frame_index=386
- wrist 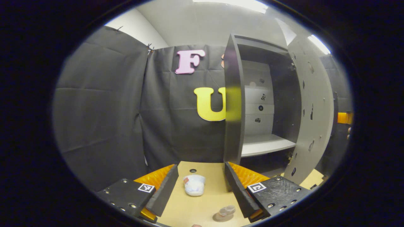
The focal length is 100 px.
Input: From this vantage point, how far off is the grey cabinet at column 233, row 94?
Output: ~18.5 inches
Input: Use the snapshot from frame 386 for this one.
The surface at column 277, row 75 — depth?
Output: ~20.4 inches
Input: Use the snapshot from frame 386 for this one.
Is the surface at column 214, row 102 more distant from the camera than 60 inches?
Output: no
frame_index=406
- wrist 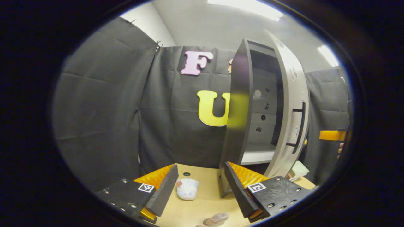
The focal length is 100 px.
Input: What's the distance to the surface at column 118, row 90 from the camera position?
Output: ~21.0 inches
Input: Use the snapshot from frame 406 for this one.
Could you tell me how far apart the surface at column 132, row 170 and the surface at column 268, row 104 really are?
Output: ~51.4 inches
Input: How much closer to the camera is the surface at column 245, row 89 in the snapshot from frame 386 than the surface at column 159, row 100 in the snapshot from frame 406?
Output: 6.7 inches
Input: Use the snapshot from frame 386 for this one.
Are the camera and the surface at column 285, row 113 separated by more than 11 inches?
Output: yes
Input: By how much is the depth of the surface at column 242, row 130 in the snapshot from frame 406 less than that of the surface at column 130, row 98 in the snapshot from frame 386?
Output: 12.9 inches
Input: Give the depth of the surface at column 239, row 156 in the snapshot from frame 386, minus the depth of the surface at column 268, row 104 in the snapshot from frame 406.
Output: -9.5 inches
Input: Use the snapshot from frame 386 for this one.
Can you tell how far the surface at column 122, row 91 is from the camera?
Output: ~24.1 inches
